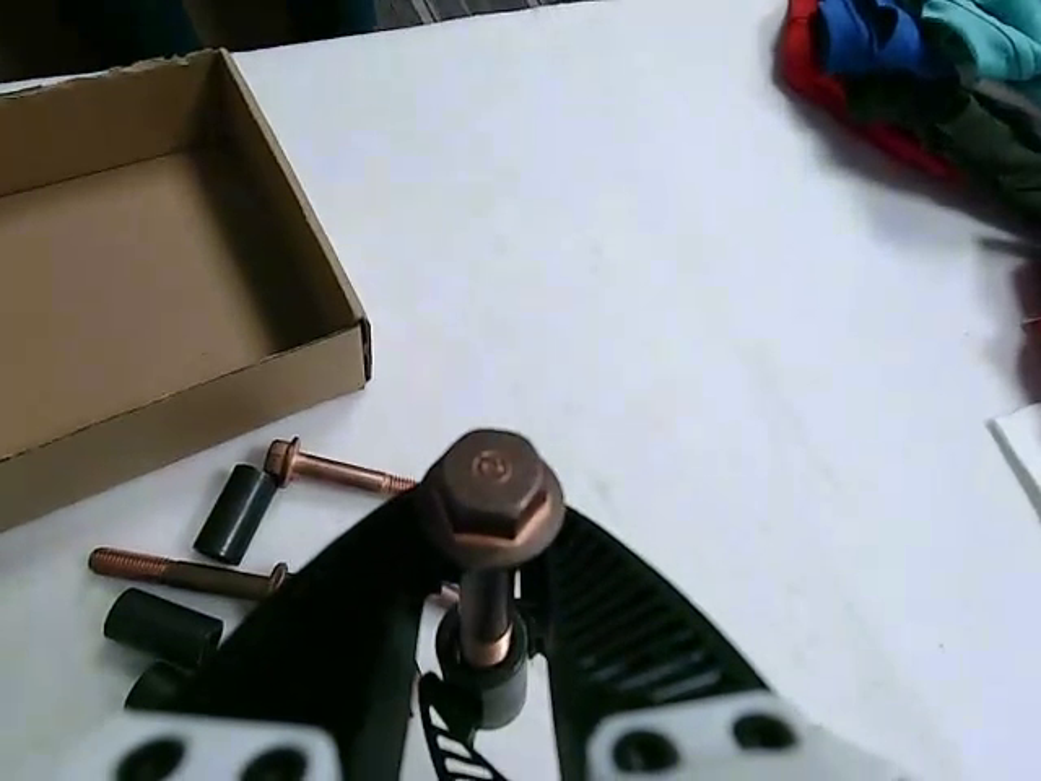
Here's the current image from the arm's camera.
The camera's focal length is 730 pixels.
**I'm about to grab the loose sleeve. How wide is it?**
Roughly 17 mm.

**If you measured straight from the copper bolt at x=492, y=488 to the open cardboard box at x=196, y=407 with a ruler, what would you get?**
Estimated: 194 mm.

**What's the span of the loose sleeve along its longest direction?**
It comes to about 36 mm.

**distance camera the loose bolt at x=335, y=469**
Maybe 294 mm.

